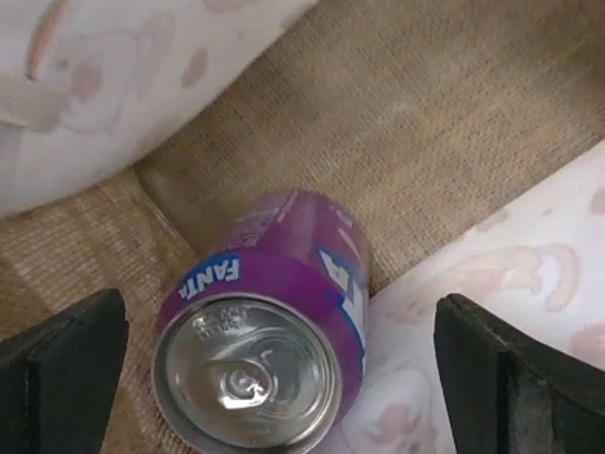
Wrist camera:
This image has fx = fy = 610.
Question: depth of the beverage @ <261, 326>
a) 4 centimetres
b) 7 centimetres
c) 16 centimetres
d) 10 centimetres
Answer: c

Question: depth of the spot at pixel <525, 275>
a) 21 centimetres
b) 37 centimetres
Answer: a

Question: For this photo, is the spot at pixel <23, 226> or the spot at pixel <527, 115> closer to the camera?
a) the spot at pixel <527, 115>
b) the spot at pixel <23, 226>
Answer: b

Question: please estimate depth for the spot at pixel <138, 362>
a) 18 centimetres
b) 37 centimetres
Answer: a

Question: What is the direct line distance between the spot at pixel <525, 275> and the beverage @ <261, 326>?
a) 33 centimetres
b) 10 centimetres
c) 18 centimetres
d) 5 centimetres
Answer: b

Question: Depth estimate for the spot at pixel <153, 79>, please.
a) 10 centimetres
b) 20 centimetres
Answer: b

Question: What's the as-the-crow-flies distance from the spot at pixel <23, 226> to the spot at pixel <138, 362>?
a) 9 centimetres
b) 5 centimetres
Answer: b

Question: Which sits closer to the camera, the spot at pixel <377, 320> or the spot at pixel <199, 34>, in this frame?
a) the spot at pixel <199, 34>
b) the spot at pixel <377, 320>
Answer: a

